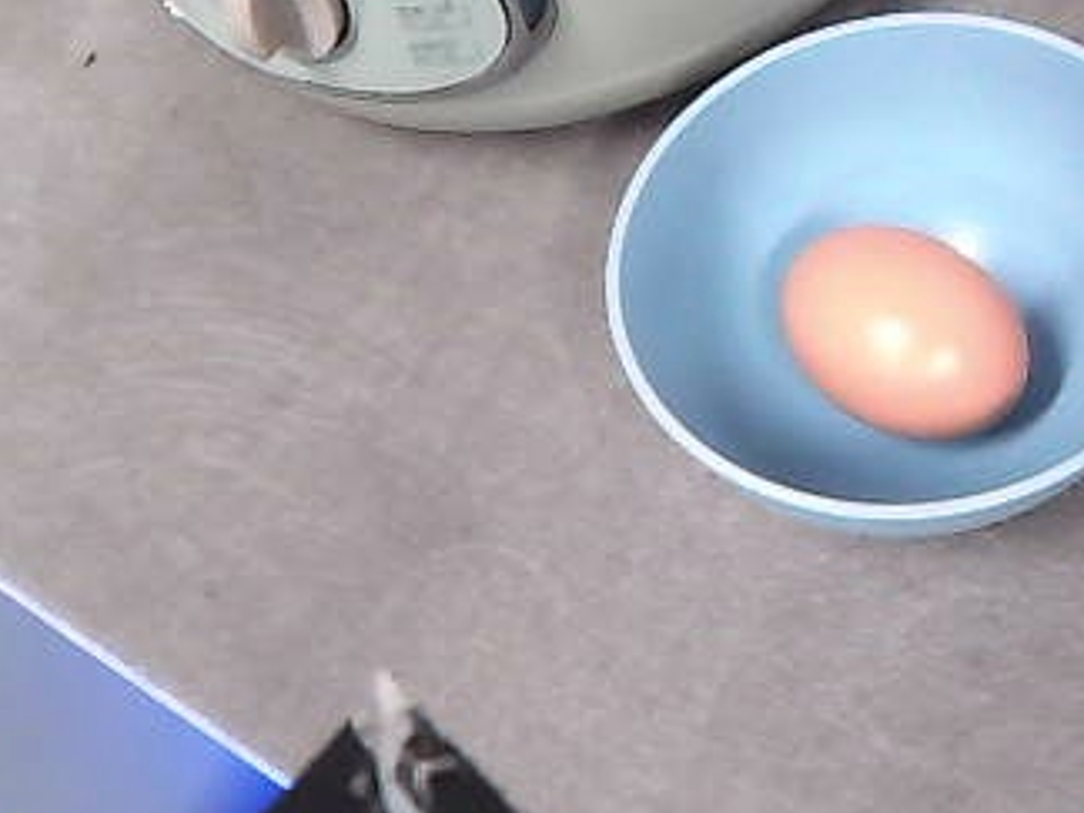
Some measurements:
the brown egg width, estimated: 0.056 m
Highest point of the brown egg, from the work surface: 0.038 m
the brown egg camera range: 0.332 m
